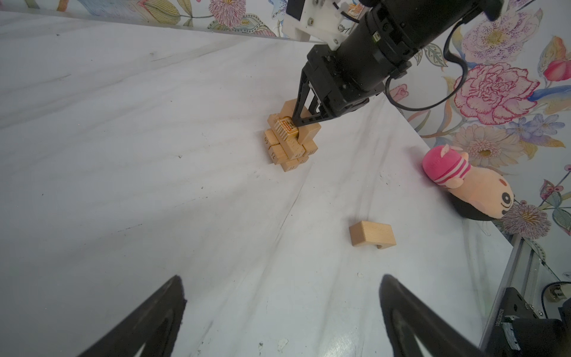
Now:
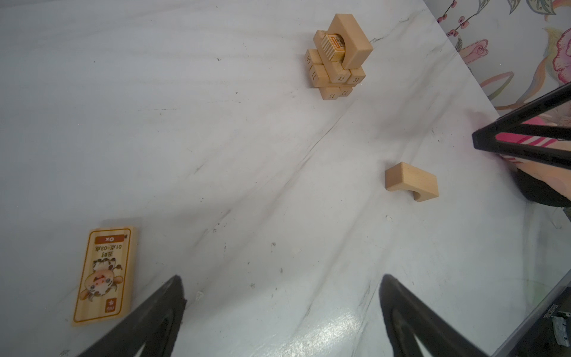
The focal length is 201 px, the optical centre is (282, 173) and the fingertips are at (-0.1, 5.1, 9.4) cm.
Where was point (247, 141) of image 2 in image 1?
[220, 237]
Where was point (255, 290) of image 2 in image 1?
out of view
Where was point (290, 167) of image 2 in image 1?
[265, 252]
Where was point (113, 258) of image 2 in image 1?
out of view
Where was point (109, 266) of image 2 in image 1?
out of view
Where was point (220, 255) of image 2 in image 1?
out of view
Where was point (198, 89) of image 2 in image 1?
[163, 194]
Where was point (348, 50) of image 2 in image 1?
[301, 131]
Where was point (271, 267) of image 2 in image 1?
out of view
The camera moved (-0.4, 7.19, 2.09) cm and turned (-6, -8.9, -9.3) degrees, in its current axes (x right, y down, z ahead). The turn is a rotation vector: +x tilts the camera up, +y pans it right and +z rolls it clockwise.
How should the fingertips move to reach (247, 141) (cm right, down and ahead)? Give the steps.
Same point in image 1: (220, 237)
Lens distortion: small, but non-square pixels can throw off triangulation
Depth by eye ~ 23.7 cm
Right of the camera ~ -4.2 cm
Down from the camera ~ -3.5 cm
Offset = (right, down, depth) - fingertips = (-4.2, -3.5, 23.7) - (-0.1, 5.1, 9.4) = (-4.1, -8.6, 14.3) cm
Between the fingers? no
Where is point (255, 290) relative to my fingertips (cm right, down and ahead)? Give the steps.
Same point in image 1: out of view, so can't triangulate
Depth by eye ~ 18.6 cm
Right of the camera ~ -2.5 cm
Down from the camera ~ 10.2 cm
Offset = (right, down, depth) - fingertips = (-2.5, 10.2, 18.6) - (-0.1, 5.1, 9.4) = (-2.4, 5.1, 9.2) cm
Between the fingers? no
